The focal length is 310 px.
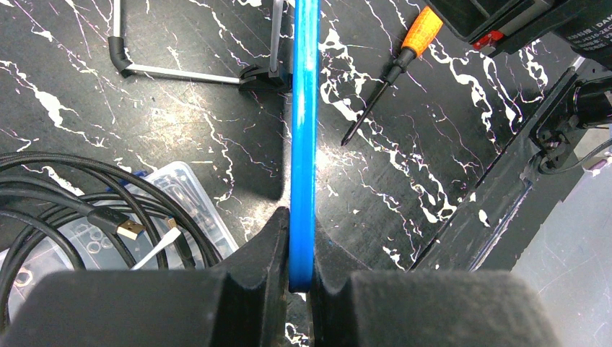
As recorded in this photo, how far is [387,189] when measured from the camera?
13.23 inches

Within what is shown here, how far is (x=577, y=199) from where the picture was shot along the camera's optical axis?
445 mm

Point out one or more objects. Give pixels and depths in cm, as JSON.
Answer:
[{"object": "tray", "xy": [189, 178], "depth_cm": 23.4}]

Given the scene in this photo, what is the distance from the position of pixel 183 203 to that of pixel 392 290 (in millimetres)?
216

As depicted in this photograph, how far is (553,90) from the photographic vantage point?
419 millimetres

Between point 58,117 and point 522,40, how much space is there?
1.060 ft

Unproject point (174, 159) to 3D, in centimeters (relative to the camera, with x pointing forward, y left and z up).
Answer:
(26.4, 10.7, 1.4)

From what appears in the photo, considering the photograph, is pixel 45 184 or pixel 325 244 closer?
pixel 325 244

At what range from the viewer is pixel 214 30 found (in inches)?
10.72

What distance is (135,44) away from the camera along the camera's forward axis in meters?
0.252

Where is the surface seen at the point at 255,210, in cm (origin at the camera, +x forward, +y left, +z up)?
(28.9, 4.1, -3.1)

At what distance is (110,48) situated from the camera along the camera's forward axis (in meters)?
0.245

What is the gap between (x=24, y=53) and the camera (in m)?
0.228

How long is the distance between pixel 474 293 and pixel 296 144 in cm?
4.9

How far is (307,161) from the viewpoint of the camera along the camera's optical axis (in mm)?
73

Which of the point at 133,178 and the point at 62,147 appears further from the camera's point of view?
the point at 62,147

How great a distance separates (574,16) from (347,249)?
0.802 feet

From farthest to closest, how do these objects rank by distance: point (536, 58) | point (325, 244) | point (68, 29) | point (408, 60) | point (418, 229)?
point (536, 58)
point (418, 229)
point (408, 60)
point (68, 29)
point (325, 244)
